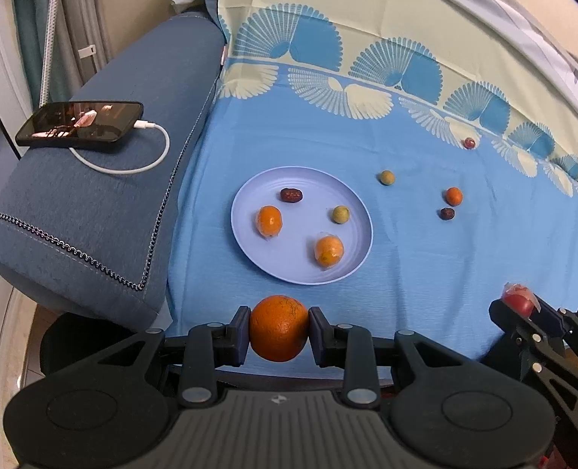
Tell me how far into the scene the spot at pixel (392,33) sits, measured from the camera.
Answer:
0.539 m
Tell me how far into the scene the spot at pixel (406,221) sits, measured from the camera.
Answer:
0.446 m
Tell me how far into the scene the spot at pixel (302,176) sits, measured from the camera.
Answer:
0.442 m
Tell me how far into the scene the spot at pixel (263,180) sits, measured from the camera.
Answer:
0.420 m
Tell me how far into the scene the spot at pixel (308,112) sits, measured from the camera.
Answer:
0.573 m
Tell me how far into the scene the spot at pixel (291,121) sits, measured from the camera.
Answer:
0.549 m
